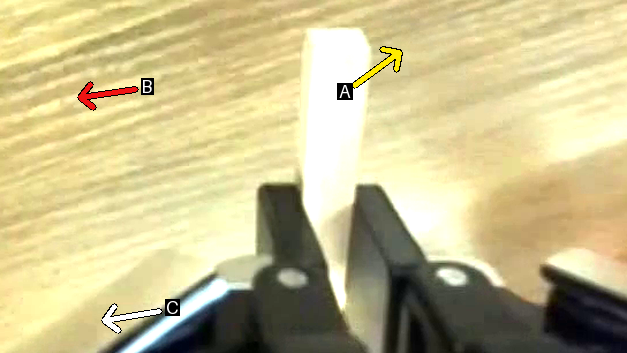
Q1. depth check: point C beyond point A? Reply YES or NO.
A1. NO.

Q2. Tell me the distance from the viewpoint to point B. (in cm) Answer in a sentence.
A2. Point B appears at a camera distance of 20.9 centimetres.

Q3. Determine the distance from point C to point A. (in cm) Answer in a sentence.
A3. From point C to point A it is 12.8 centimetres.

